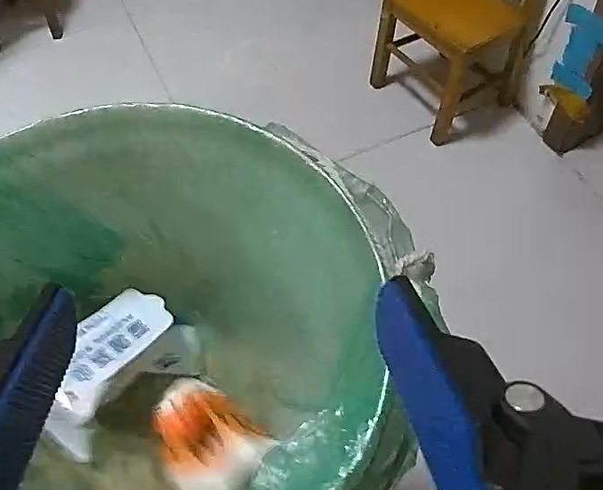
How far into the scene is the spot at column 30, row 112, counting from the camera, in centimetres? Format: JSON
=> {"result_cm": 121.6}
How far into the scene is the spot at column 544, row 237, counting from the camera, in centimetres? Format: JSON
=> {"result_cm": 104.8}
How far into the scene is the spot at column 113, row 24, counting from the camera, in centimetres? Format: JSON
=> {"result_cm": 141.5}
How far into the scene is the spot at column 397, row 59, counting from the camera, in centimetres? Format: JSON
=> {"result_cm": 133.2}
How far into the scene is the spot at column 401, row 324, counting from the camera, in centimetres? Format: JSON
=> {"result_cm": 11.2}
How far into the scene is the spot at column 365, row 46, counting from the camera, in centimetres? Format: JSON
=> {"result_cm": 136.4}
